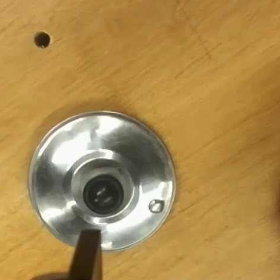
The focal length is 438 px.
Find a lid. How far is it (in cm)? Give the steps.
Location: (102, 179)
Endpoints: (28, 180), (175, 180)
Apparent size = 175 − 28 = 147 px
True size ≈ 9.4 cm
Depth = focal length × true size ÷ apparent size = 438 × 9.4 ÷ 147 = 28.0 cm
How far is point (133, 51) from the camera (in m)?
0.27
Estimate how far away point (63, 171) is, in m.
0.28
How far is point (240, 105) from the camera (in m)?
0.28
